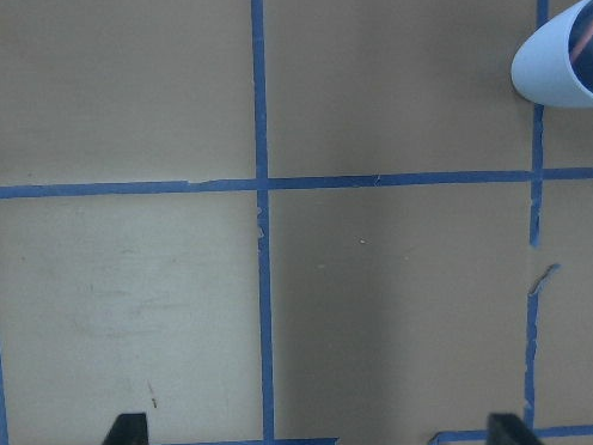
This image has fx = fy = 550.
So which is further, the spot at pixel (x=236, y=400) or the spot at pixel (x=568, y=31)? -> the spot at pixel (x=236, y=400)
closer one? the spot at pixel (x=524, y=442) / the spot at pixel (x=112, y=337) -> the spot at pixel (x=524, y=442)
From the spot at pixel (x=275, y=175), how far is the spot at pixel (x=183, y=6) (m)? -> 0.159 meters
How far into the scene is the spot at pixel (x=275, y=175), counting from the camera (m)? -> 0.480 meters
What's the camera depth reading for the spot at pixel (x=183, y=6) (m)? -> 0.458 meters
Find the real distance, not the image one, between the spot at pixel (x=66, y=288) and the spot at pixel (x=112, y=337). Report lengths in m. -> 0.060 meters
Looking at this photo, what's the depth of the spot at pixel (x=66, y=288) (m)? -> 0.477 meters
